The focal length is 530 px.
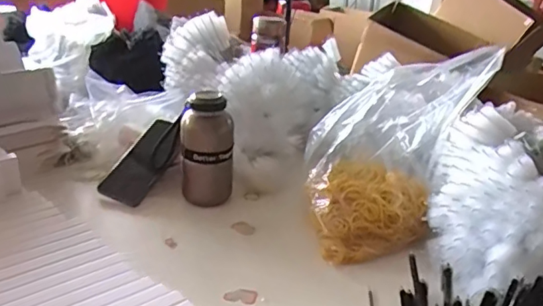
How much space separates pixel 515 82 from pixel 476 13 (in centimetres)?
36.6

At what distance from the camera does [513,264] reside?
568mm

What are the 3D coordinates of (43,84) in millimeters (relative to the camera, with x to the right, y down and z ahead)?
(-354, -107, 832)

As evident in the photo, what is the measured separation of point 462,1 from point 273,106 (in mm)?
1593

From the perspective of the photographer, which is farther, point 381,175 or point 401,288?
point 381,175

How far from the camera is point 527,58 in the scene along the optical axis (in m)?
2.24

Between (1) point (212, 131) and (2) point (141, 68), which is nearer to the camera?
(1) point (212, 131)

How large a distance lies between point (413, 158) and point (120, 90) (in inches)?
20.12

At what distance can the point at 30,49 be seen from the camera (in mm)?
1123

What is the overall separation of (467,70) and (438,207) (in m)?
0.18

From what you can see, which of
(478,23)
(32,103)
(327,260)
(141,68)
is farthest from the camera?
(478,23)

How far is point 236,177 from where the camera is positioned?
788mm

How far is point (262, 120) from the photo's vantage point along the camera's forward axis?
83.7cm

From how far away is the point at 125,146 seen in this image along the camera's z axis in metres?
0.84

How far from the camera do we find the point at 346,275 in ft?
2.12

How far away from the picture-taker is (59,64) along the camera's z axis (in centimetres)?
106.7

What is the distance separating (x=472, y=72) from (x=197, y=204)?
1.364ft

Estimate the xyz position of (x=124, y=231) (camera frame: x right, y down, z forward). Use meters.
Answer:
(-0.196, 0.105, 0.713)

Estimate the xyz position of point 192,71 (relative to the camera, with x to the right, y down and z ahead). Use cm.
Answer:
(-13.3, -13.6, 89.5)

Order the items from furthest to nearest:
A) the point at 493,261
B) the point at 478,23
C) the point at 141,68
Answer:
1. the point at 478,23
2. the point at 141,68
3. the point at 493,261

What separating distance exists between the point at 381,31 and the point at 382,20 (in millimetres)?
76

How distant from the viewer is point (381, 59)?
0.99m

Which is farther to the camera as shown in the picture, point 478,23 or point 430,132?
point 478,23
